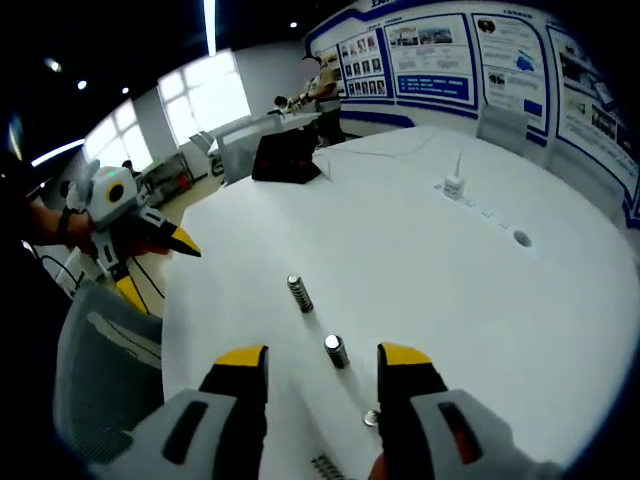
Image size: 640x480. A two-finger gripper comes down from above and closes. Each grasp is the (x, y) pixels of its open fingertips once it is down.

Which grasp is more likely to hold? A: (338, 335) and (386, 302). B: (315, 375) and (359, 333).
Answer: B

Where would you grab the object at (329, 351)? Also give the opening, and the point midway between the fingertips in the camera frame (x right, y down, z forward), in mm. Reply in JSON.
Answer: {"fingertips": [[319, 362], [356, 346]], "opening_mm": 36, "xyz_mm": [13, 95, 170]}

